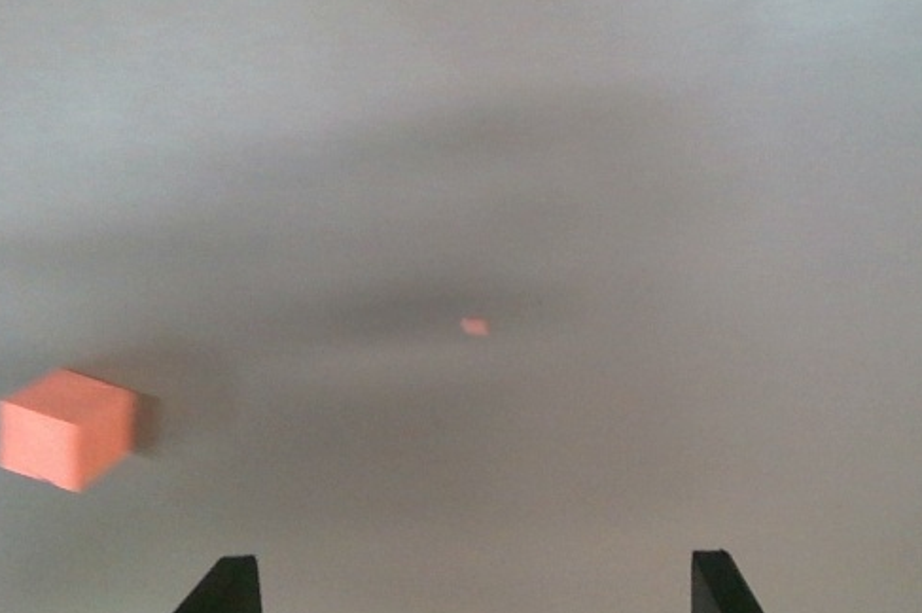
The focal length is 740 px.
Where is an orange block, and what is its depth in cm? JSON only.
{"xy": [63, 426], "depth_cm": 51.0}
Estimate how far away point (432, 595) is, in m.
0.60
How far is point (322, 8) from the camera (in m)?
0.46
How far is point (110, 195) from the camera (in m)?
0.54
